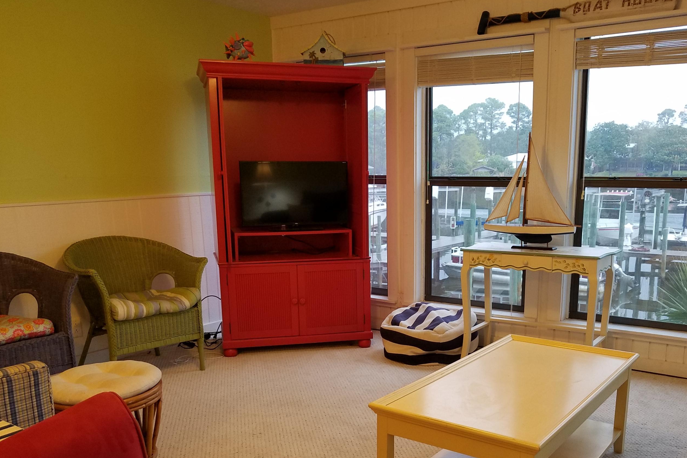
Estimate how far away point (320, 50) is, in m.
3.967
